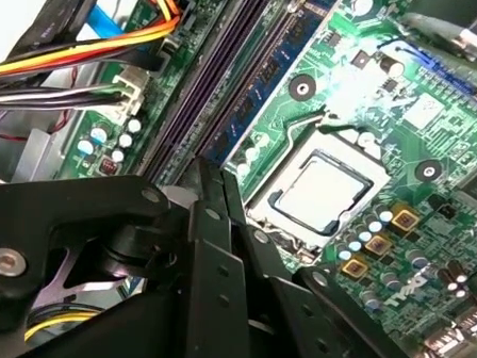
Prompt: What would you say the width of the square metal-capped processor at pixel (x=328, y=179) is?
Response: ~2.2 inches

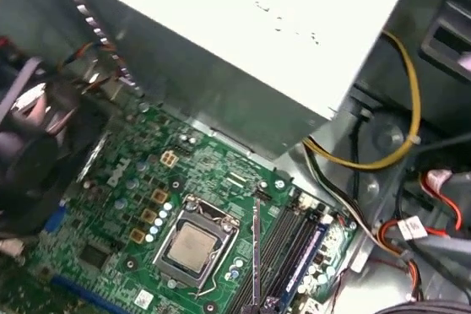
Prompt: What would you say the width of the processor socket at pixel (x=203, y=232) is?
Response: ~1.9 inches

